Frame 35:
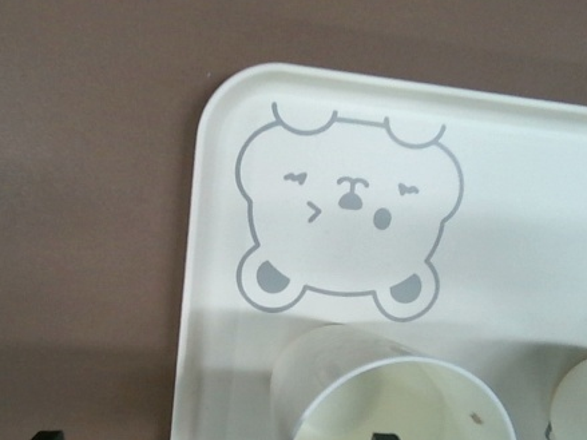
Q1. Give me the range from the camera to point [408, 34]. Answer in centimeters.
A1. 23.9

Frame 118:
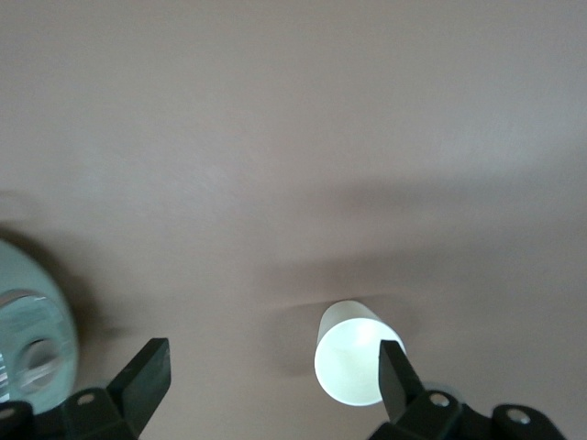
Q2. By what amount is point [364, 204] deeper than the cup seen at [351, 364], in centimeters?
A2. 6.0

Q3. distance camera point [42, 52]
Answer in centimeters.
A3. 34.6

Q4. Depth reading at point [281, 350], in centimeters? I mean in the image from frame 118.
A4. 38.1

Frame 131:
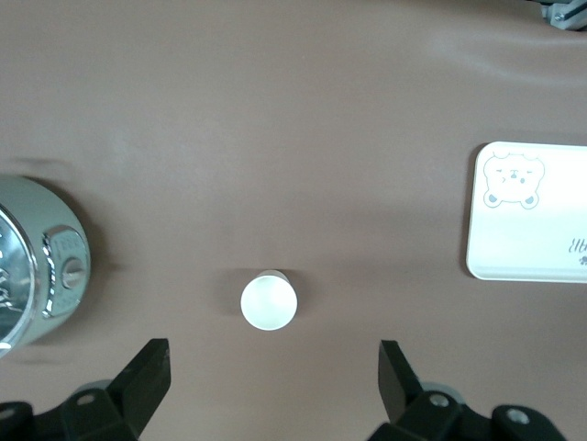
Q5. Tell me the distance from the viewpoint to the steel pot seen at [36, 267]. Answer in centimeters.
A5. 42.4

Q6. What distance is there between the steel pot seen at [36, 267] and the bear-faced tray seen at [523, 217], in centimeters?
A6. 70.2

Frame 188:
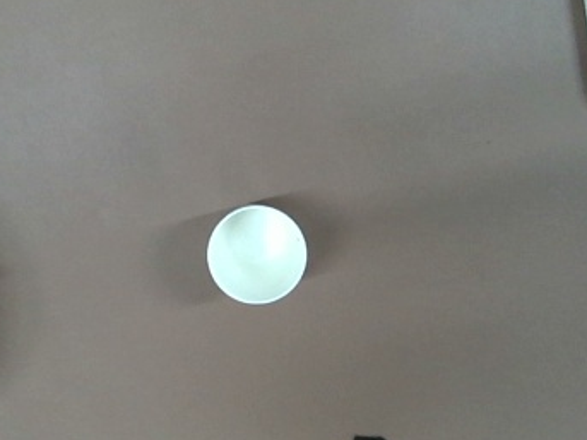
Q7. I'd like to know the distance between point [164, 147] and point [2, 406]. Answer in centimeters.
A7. 29.0

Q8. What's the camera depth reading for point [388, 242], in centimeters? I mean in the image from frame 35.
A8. 23.8

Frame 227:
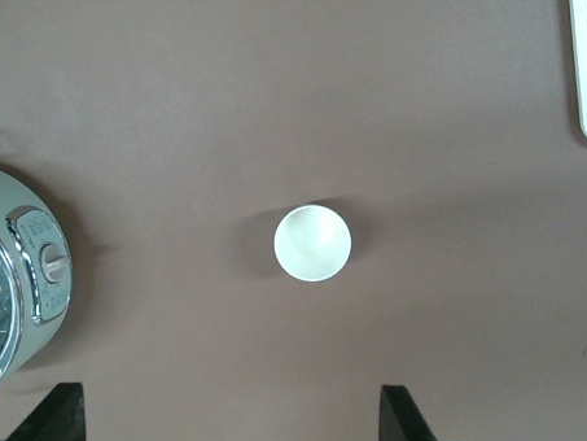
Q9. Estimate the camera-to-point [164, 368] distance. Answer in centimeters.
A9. 61.2

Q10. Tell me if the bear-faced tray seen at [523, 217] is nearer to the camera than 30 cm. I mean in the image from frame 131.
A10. nope

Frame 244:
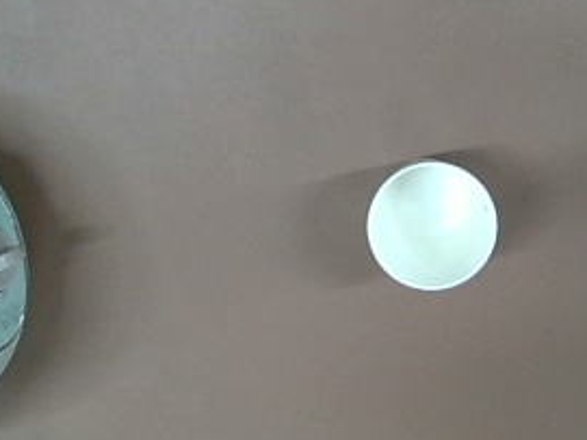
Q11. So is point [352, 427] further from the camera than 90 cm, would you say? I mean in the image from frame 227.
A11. nope

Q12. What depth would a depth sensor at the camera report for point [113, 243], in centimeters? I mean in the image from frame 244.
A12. 60.2

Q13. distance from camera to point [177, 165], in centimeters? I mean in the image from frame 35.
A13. 22.2

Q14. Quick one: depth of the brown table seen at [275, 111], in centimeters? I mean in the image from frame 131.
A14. 54.3

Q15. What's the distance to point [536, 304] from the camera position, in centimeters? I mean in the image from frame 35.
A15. 25.4

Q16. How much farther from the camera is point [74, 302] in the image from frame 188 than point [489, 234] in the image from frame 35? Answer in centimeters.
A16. 33.9

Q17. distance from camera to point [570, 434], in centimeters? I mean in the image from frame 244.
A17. 60.2

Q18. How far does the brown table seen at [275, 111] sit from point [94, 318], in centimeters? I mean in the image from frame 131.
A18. 43.5

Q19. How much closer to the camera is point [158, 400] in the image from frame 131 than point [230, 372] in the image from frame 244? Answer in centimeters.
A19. 47.7

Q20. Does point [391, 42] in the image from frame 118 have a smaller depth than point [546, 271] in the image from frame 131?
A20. yep

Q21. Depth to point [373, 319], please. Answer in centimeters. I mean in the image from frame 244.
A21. 59.7

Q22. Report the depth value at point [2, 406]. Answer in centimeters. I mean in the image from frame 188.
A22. 59.3

